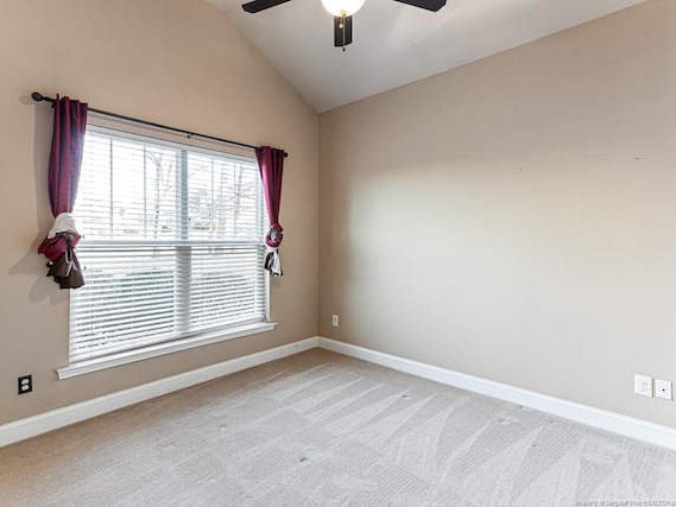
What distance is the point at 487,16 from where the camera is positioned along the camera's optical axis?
9.03 ft

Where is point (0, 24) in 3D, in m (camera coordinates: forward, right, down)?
(2.16, -2.07, -1.40)

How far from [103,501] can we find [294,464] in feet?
3.13

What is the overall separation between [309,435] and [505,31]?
10.6ft

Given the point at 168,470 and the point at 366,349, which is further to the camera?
the point at 366,349

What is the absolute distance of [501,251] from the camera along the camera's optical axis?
9.87 feet

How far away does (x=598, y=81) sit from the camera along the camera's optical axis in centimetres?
257

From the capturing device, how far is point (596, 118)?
8.47 ft

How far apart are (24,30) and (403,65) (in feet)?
9.28

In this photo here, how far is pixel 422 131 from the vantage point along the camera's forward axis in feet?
11.3

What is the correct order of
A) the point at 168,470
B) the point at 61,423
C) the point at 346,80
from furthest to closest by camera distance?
the point at 346,80 > the point at 61,423 > the point at 168,470

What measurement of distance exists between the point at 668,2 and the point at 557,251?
5.33 feet

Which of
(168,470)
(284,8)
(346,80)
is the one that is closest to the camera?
(168,470)

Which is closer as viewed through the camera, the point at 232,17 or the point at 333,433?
the point at 333,433

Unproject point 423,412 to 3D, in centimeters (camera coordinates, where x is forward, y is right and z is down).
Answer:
(275, 63, 118)

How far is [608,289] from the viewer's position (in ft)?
8.38

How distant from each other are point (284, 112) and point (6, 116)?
2.35 metres

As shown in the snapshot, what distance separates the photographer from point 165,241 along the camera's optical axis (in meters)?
2.99

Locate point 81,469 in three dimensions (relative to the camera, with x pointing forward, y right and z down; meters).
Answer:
(1.97, -1.42, 1.20)

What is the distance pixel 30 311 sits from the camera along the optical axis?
2293mm

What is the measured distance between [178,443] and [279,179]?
2471mm

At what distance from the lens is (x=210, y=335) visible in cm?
331

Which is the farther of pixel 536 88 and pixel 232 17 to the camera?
pixel 232 17
